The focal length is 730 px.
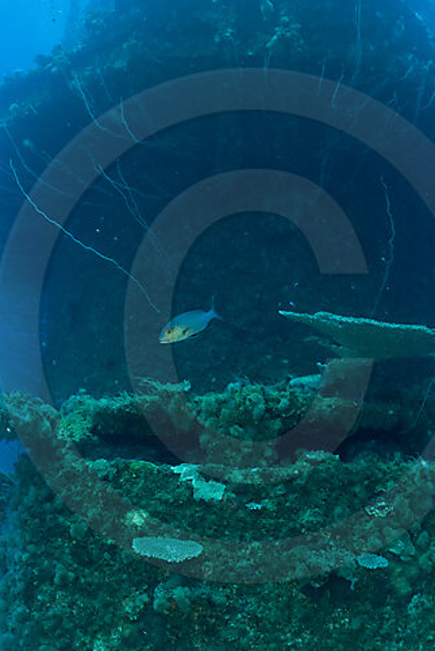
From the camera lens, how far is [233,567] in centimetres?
429

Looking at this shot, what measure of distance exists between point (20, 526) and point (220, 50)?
16.7ft

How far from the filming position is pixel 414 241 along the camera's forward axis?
26.3 ft

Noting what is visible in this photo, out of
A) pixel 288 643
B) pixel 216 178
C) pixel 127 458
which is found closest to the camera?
pixel 288 643

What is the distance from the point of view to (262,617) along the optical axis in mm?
4278

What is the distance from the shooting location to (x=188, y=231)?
7865 mm

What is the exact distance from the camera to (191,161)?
7.89 meters

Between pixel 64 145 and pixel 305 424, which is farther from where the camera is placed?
pixel 64 145

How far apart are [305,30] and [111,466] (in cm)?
493

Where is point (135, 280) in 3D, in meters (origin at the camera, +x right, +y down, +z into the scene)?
(-0.85, -0.48, 7.69)

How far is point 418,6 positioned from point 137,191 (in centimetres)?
553

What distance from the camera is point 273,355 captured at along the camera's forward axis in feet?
24.2

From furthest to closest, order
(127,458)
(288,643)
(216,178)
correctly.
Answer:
(216,178), (127,458), (288,643)

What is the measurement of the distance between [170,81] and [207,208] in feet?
4.51

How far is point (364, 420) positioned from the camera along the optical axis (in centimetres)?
516

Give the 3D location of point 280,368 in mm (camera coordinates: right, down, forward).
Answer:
(633, 414, 7307)

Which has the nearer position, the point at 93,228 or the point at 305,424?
the point at 305,424

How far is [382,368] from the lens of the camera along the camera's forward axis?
6522 mm

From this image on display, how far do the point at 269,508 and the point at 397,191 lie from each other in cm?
458

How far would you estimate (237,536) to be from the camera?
14.5 ft

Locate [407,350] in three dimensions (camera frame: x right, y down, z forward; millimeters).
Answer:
(1396, 176, 5316)

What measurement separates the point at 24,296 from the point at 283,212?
336 centimetres
